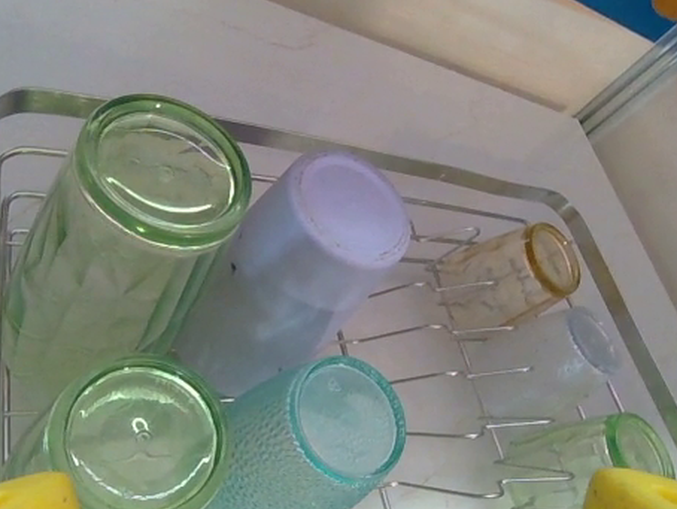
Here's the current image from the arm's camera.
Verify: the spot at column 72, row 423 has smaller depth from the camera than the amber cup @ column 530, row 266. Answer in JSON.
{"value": true}

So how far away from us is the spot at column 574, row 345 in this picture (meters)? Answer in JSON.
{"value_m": 0.378}

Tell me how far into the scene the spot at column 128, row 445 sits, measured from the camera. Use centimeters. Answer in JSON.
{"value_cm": 18.7}

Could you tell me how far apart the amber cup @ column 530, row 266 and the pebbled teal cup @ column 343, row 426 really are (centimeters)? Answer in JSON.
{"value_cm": 22.5}

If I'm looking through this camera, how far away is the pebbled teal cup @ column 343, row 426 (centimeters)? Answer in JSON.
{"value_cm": 22.6}

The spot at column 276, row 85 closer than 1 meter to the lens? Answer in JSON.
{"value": true}

